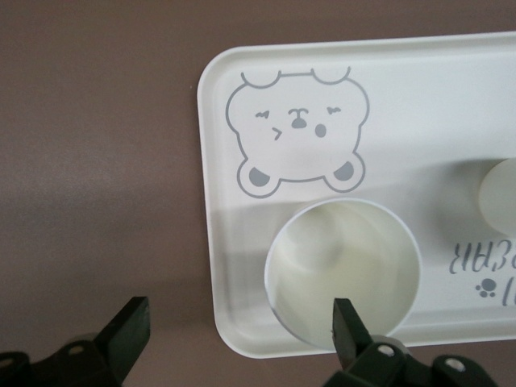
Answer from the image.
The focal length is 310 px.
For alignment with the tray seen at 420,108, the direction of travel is right.
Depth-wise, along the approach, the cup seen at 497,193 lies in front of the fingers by 5.6 cm.
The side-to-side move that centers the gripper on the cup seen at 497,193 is 17.4 cm right.
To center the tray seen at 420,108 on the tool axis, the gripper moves 12.7 cm right and 12.1 cm up.
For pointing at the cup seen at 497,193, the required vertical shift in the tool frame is up.
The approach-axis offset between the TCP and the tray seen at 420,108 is 7.4 cm.
